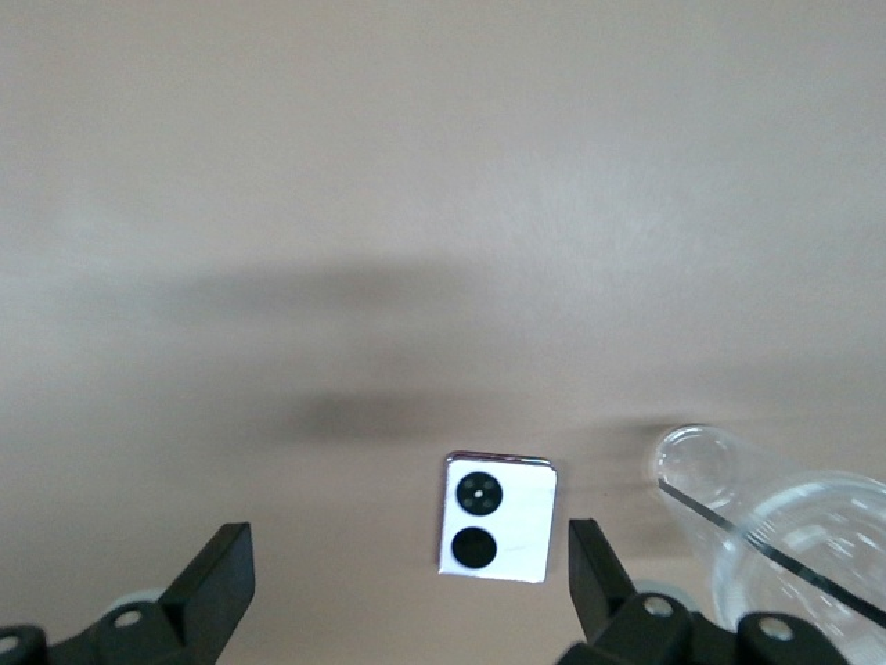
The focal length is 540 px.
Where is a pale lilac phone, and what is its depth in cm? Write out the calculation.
Position in the image: (499, 516)
Edge pixels: (492, 579), (503, 455)
Span in pixels = sqrt((503 - 492)^2 + (579 - 455)^2) = 124 px
Physical span ≈ 8.9 cm
Depth = focal length * physical span / span in pixels = 540 * 8.9 / 124 = 38.8 cm
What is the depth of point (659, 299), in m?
0.348
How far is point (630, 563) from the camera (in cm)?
37.5
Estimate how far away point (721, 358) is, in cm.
35.1
